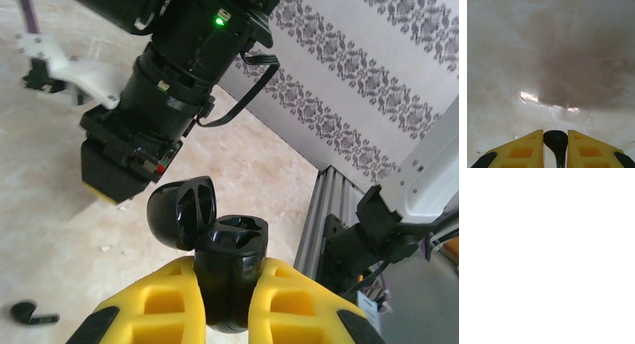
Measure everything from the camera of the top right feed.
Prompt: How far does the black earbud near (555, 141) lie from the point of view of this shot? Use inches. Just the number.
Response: 3.5

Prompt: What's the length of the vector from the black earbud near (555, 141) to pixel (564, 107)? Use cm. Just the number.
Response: 3.0

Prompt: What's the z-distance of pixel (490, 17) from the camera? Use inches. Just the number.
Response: 3.6

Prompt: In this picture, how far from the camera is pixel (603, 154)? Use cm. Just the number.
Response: 6.2

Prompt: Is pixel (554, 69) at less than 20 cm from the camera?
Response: Yes.

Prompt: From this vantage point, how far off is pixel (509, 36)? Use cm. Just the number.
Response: 9.4

